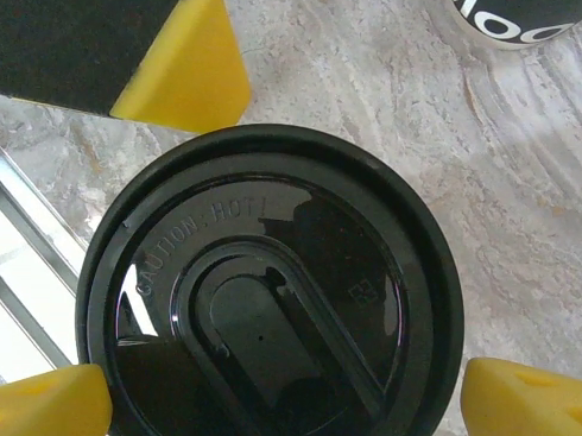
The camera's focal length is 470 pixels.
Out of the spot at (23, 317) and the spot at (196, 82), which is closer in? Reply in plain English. Of the spot at (23, 317) and the spot at (196, 82), the lower depth value goes to the spot at (196, 82).
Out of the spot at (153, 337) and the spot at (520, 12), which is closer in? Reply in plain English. Of the spot at (153, 337) and the spot at (520, 12), the lower depth value goes to the spot at (153, 337).
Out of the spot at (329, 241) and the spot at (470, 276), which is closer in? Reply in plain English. Of the spot at (329, 241) and the spot at (470, 276), the lower depth value goes to the spot at (329, 241).
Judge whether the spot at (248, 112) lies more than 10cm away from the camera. yes
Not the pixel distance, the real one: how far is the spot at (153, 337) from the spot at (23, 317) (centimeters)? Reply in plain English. Straight-line distance, the spot at (153, 337) to the spot at (23, 317): 15.9cm.
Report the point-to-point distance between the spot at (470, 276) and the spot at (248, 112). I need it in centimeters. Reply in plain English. The distance of the spot at (470, 276) from the spot at (248, 112) is about 12.8cm.
